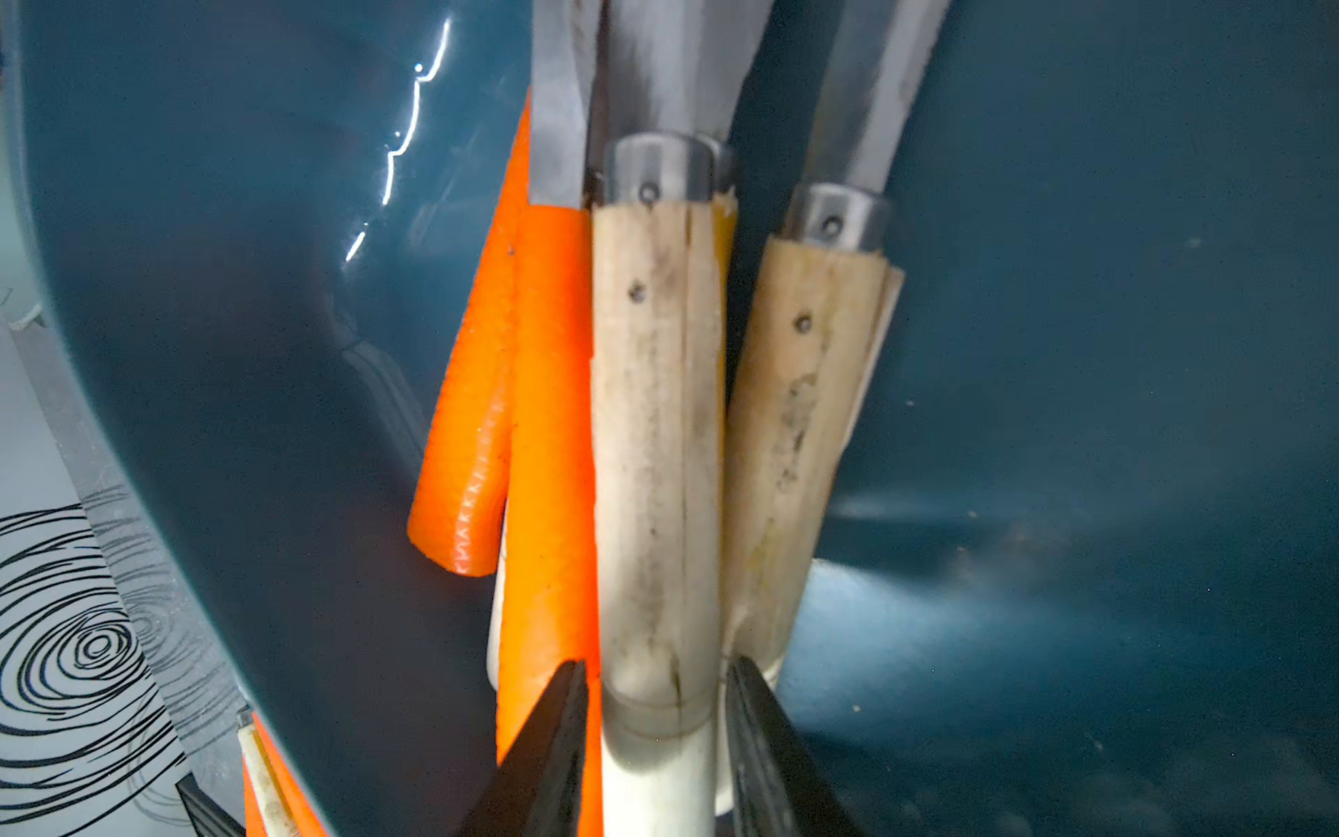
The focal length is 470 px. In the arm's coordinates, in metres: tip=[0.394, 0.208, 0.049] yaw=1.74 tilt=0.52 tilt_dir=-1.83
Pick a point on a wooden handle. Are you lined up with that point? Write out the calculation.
Wooden handle: at (657, 268)
Going straight down, the gripper lands at: (660, 685)
Offset right in the picture ≈ 0.004 m
Offset up in the picture ≈ 0.075 m
Picture right, in the arm's axes = (cos(yaw), sin(yaw)) = (cos(1.74), sin(1.74)) = (-0.168, 0.986)
Picture up, in the arm's axes = (-sin(yaw), cos(yaw)) = (-0.986, -0.168)
Move = offset right × picture right + offset up × picture up = 0.004 × (-0.168, 0.986) + 0.075 × (-0.986, -0.168) = (-0.075, -0.009) m
Goal = tip + move = (0.394, 0.208) + (-0.075, -0.009) = (0.319, 0.199) m
Distance to move = √((-0.075)² + (-0.009)²) = 0.076 m
Lined up (within 0.02 m)? 0.076 ≥ 0.02, so no
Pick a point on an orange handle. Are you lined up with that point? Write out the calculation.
Orange handle: at (467, 455)
Going straight down, the gripper lands at: (660, 685)
Offset right in the picture ≈ -0.068 m
Offset up in the picture ≈ 0.031 m
Picture right, in the arm's axes = (cos(yaw), sin(yaw)) = (cos(1.74), sin(1.74)) = (-0.168, 0.986)
Picture up, in the arm's axes = (-sin(yaw), cos(yaw)) = (-0.986, -0.168)
Move = offset right × picture right + offset up × picture up = -0.068 × (-0.168, 0.986) + 0.031 × (-0.986, -0.168) = (-0.019, -0.072) m
Goal = tip + move = (0.394, 0.208) + (-0.019, -0.072) = (0.375, 0.136) m
Distance to move = √((-0.019)² + (-0.072)²) = 0.074 m
Lined up (within 0.02 m)? 0.074 ≥ 0.02, so no
